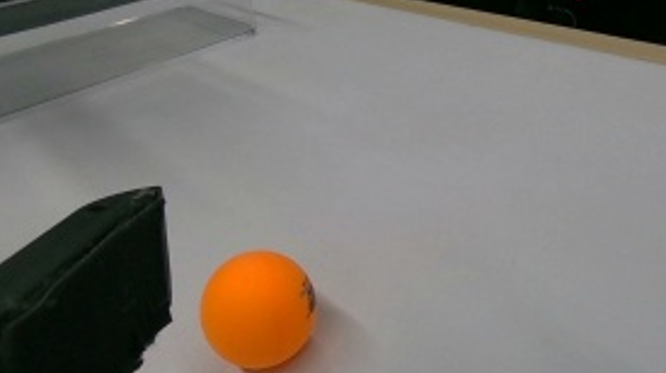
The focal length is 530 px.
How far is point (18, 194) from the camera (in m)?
0.300
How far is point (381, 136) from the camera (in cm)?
32.4
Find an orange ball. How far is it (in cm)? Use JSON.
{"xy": [257, 313], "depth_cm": 16.8}
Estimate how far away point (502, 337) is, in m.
0.193
